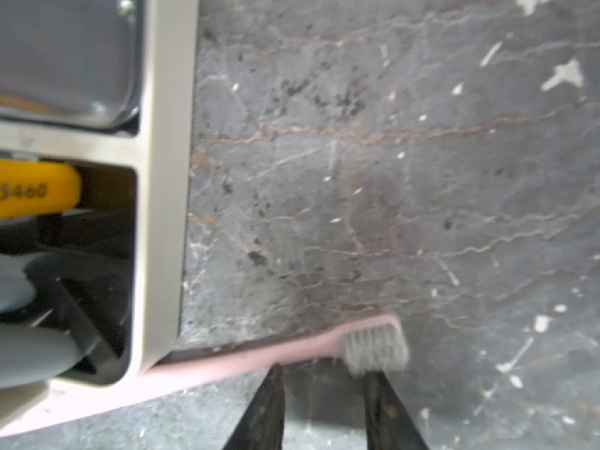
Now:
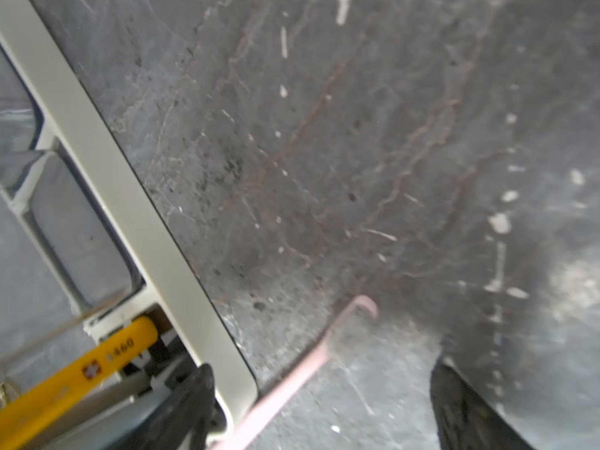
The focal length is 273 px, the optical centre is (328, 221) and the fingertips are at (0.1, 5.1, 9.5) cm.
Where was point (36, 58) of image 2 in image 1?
out of view
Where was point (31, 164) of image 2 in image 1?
out of view
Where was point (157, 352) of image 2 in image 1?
[49, 226]
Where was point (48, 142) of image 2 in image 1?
out of view
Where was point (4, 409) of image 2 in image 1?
out of view
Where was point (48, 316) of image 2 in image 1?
out of view
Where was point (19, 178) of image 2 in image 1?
out of view
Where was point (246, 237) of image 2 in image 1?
[303, 180]
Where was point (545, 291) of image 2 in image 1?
[534, 390]
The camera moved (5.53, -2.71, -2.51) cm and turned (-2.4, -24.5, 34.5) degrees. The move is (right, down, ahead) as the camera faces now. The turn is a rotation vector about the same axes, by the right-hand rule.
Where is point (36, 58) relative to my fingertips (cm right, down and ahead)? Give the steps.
Same point in image 1: out of view, so can't triangulate
Estimated depth ≈ 11.3 cm
Right of the camera ≈ -12.1 cm
Down from the camera ≈ -6.3 cm
Offset = (right, down, depth) - fingertips = (-12.1, -6.3, 11.3) - (0.1, 5.1, 9.5) = (-12.2, -11.4, 1.8) cm
Is that point where the fingertips would close? no
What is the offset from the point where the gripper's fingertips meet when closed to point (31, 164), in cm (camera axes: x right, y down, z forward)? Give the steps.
Same point in image 1: out of view, so can't triangulate
Estimated depth ≈ 11.5 cm
Right of the camera = (x - centre x) * depth / focal length = (31 - 328) * 11.5 / 273 = -12.5 cm
Down from the camera = (y - centre y) * depth / focal length = (164 - 221) * 11.5 / 273 = -2.4 cm
Offset = (right, down, depth) - fingertips = (-12.5, -2.4, 11.5) - (0.1, 5.1, 9.5) = (-12.6, -7.5, 2.0) cm
Is that point where the fingertips would close? no
